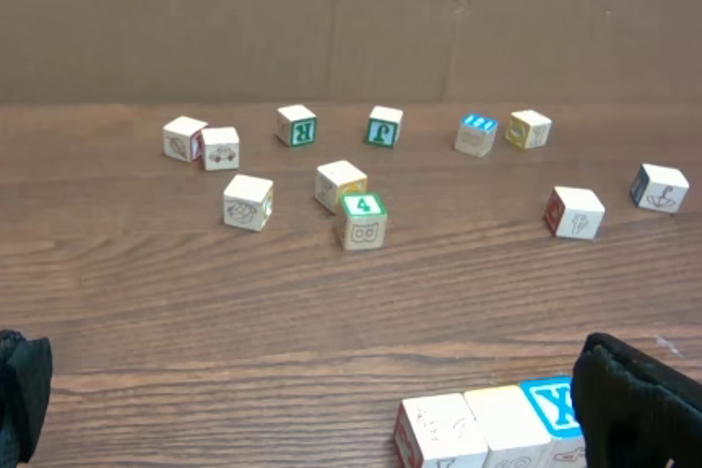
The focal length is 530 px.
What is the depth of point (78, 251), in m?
0.374
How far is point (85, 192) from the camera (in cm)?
43.9
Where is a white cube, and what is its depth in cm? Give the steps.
Position in the image: (576, 210)
Edges: (572, 238), (576, 189)
Span in the image = √((576 − 572)² + (238 − 189)²) = 49 px
Real span ≈ 3.9 cm
Distance from the camera = focal length × real span ÷ span in the image = 530 × 3.9 ÷ 49 = 42.2 cm
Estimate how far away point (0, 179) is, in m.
0.449
